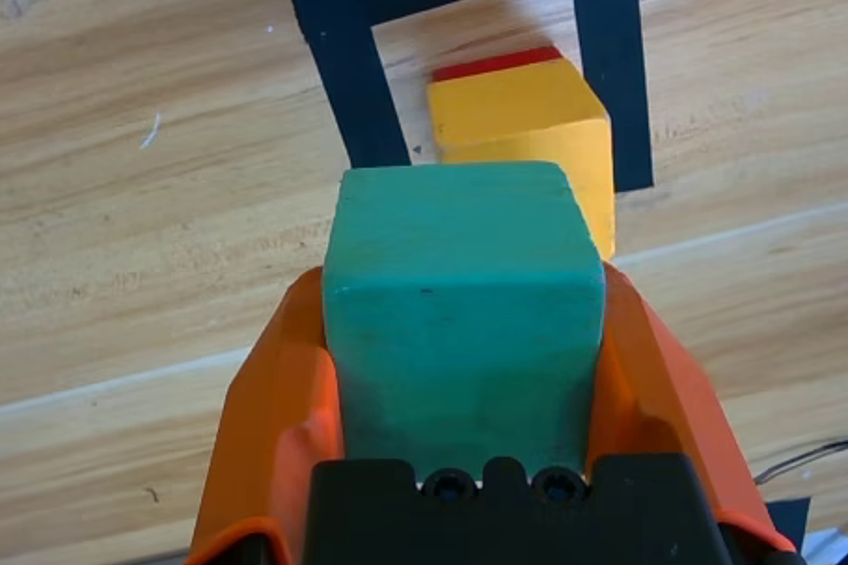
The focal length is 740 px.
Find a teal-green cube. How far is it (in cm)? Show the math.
Position in the image: (461, 271)
Edges: (327, 327), (602, 312)
Span in pixels = √((602 − 327)² + (327 − 312)²) = 275 px
Actual span ≈ 4.0 cm
Depth = focal length × actual span ÷ span in pixels = 740 × 4.0 ÷ 275 = 10.8 cm
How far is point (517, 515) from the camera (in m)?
0.072
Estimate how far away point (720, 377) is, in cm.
31.7
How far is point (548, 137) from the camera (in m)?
0.160
